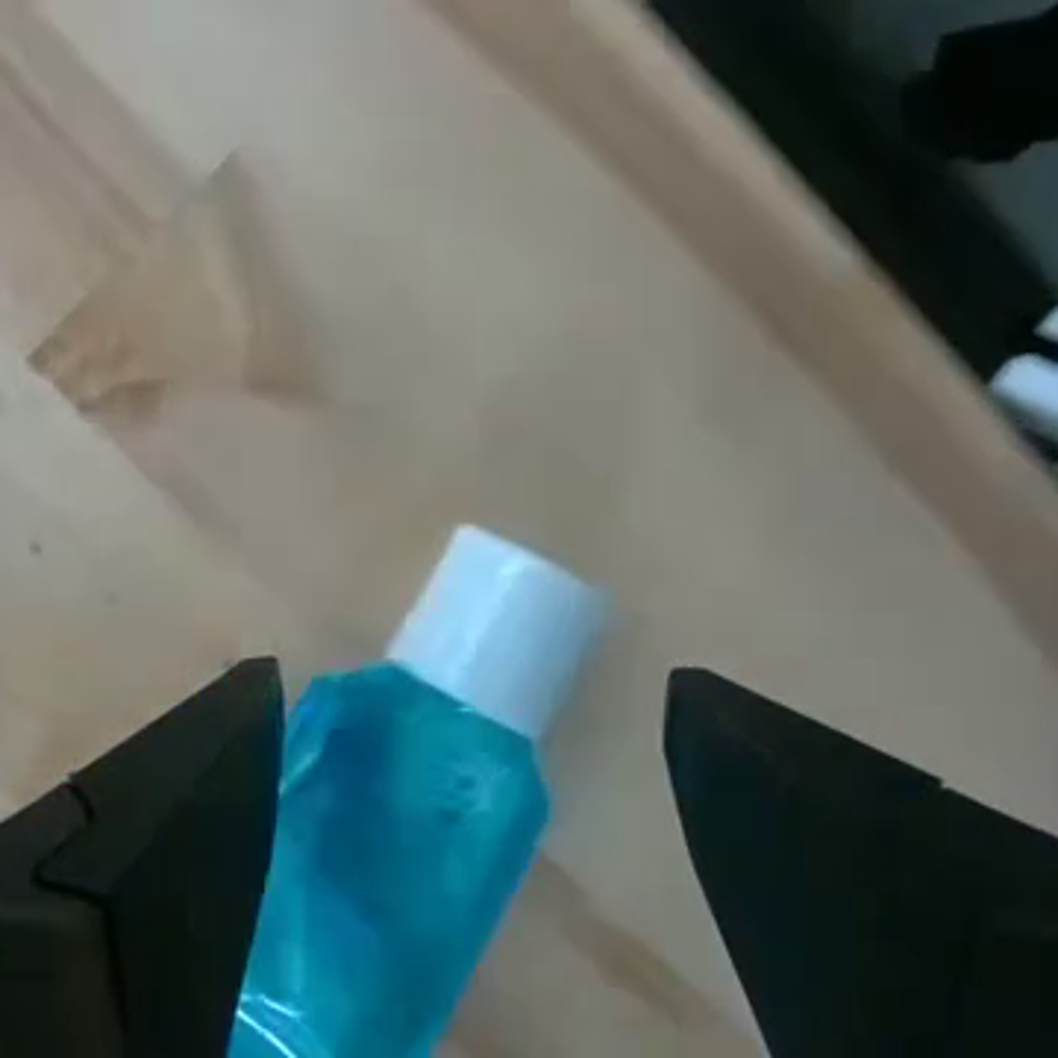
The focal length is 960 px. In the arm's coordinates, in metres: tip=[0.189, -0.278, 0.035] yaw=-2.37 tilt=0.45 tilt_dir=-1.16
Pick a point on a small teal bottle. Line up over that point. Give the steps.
Small teal bottle: pixel (412, 794)
Spot straight below the gripper: (452, 693)
Offset right in the image ~ -0.006 m
Offset up in the image ~ -0.012 m
Image right, in the arm's axes = (cos(yaw), sin(yaw)) = (cos(-2.37), sin(-2.37)) = (-0.717, -0.697)
Image up, in the arm's axes = (-sin(yaw), cos(yaw)) = (0.697, -0.717)
Move = offset right * image right + offset up * image up = -0.006 * (-0.717, -0.697) + (-0.012) * (0.697, -0.717) = (-0.004, 0.013) m
Goal = tip + move = (0.189, -0.278) + (-0.004, 0.013) = (0.185, -0.265) m
Distance to move = sqrt((-0.004)**2 + 0.013**2) = 0.014 m
Lined up before moving (within 0.02 m)? 0.014 < 0.02, so yes
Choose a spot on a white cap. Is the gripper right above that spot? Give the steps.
White cap: pixel (504, 627)
Spot straight below the gripper: (452, 693)
Offset right in the image ~ 0.008 m
Offset up in the image ~ 0.009 m
Image right, in the arm's axes = (cos(yaw), sin(yaw)) = (cos(-2.37), sin(-2.37)) = (-0.717, -0.697)
Image up, in the arm's axes = (-sin(yaw), cos(yaw)) = (0.697, -0.717)
Move = offset right * image right + offset up * image up = 0.008 * (-0.717, -0.697) + 0.009 * (0.697, -0.717) = (0.001, -0.012) m
Goal = tip + move = (0.189, -0.278) + (0.001, -0.012) = (0.190, -0.290) m
Distance to move = sqrt(0.001**2 + (-0.012)**2) = 0.012 m
Lined up (within 0.02 m)? 0.012 < 0.02, so yes
